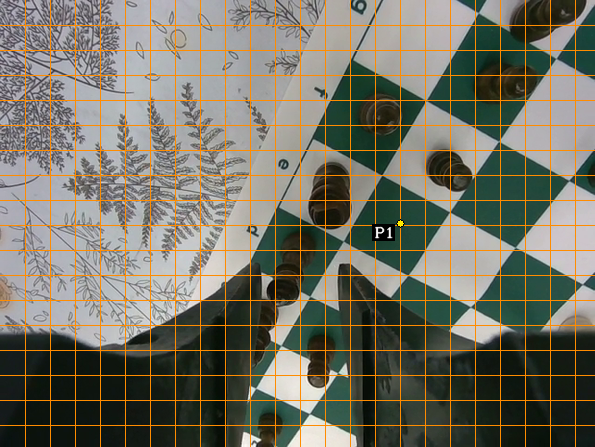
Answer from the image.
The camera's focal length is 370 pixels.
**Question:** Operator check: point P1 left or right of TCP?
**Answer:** right

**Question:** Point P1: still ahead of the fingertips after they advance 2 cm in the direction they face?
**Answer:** yep

